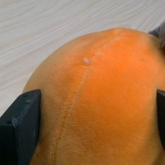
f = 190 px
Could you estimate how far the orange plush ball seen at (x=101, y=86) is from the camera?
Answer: 78 mm
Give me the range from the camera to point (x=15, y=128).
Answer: 62 mm
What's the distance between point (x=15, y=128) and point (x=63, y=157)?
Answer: 23 mm
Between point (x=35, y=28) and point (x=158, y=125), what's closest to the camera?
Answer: Point (x=158, y=125)
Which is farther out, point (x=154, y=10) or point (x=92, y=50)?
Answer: Point (x=154, y=10)
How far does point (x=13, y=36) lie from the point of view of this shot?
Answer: 255 mm
